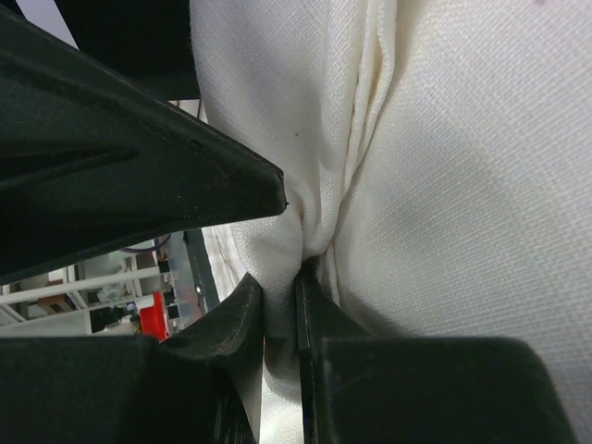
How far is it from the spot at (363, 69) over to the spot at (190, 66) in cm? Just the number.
7.6
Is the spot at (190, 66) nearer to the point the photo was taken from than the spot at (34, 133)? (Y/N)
N
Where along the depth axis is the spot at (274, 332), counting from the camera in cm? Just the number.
12.4
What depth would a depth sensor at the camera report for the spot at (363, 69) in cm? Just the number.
8.9
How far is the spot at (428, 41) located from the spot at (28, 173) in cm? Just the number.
8.8
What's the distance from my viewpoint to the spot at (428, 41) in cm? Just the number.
7.7
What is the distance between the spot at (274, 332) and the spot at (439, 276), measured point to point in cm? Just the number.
6.2
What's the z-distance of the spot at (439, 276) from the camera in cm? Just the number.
8.5
